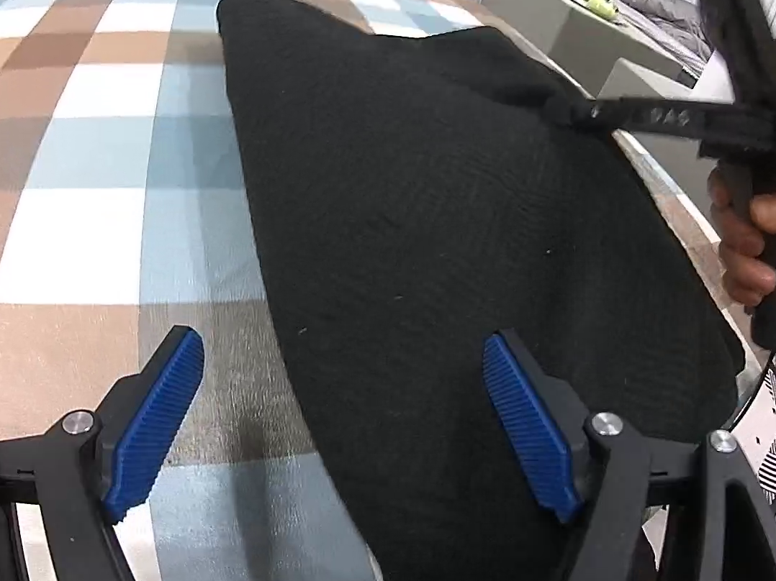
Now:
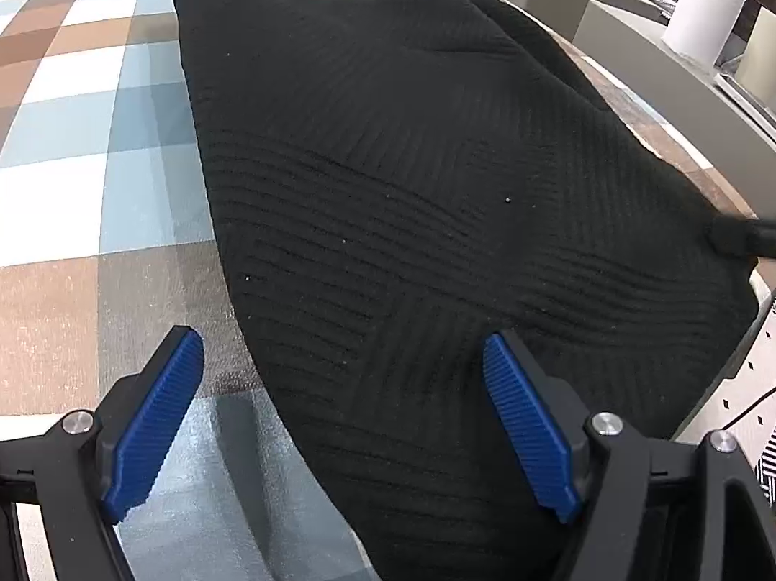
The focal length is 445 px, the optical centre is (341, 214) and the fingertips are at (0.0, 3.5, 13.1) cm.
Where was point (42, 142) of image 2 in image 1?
[74, 165]
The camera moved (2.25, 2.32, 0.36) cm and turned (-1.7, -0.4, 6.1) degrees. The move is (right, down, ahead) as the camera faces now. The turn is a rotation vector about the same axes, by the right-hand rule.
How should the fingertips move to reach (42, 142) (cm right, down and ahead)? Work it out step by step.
Same point in image 1: (74, 165)
Lens distortion: too large to triangulate
Depth ≈ 20.6 cm
Right of the camera ≈ -16.8 cm
Down from the camera ≈ -4.1 cm
From the fingertips = (right, down, depth) − fingertips = (-16.8, -4.1, 20.6) − (0.0, 3.5, 13.1) = (-16.8, -7.6, 7.5) cm
Would closing now pinch that exact spot? no
